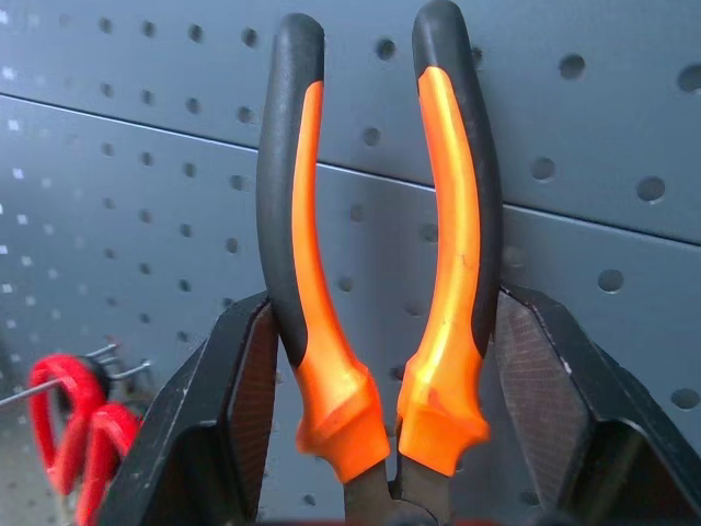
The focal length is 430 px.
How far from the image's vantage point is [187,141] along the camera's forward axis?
0.565ft

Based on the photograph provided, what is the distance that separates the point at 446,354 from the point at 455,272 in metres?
0.02

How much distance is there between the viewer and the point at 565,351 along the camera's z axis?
7.0 centimetres

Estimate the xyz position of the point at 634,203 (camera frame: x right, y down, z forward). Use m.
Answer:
(0.076, -0.016, 0.112)

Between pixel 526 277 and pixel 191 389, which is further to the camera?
pixel 526 277

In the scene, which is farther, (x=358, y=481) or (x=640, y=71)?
(x=640, y=71)

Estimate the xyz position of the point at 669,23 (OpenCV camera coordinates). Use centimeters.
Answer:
(7.6, -5.6, 10.0)

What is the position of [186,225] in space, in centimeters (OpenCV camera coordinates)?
(-6.7, -1.6, 18.2)

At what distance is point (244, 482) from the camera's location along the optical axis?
0.07m

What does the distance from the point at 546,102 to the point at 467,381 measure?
3.11 inches

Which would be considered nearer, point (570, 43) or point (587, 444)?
point (587, 444)

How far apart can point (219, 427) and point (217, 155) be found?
12.9 cm

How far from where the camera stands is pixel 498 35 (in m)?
0.12

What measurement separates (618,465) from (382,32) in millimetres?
123

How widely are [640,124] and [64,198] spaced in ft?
0.81

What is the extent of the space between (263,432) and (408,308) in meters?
0.08

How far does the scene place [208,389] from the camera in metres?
0.07

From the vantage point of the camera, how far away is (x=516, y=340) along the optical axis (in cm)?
8.3

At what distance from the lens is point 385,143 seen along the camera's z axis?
0.14 meters

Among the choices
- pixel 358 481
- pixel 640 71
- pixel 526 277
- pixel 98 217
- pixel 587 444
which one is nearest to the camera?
pixel 587 444

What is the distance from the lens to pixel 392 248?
0.14m

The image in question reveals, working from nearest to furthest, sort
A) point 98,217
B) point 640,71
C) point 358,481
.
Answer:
point 358,481
point 640,71
point 98,217

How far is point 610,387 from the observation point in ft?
0.21
